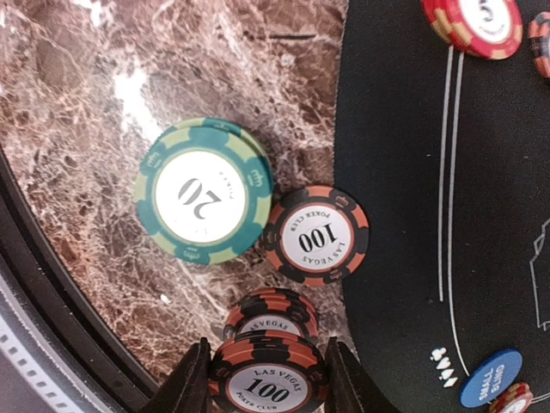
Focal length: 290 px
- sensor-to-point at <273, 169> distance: 0.107 m.
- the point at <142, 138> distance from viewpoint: 0.106 m.
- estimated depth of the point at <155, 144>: 0.077 m.
